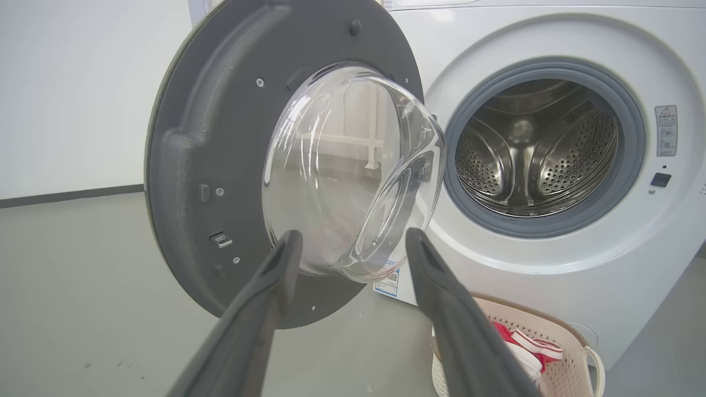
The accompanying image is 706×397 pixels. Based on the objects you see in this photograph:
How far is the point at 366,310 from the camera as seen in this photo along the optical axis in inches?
31.37

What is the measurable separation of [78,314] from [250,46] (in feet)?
3.246

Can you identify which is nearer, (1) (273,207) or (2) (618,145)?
(1) (273,207)

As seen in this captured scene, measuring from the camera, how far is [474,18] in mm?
455

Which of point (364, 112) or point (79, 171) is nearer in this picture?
point (364, 112)

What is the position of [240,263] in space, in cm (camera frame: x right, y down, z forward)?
(-12.2, 5.3, 28.6)

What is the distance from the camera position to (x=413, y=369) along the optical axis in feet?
2.091

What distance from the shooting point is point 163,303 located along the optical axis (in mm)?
802

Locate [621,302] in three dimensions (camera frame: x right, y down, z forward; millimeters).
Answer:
(542, 178, 526)

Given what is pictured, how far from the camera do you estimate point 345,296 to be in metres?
0.473

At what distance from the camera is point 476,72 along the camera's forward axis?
0.498m

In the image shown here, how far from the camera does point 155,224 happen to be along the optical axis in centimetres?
23.3

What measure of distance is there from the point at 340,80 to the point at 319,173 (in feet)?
0.376

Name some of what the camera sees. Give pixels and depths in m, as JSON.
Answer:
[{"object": "door", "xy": [220, 165], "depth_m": 0.241}, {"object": "dark skirting", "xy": [67, 196], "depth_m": 1.462}]

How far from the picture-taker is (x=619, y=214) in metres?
0.487

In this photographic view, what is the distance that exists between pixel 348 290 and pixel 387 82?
33.9 centimetres

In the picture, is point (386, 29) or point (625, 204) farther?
point (625, 204)

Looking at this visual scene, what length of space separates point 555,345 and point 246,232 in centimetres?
67.1
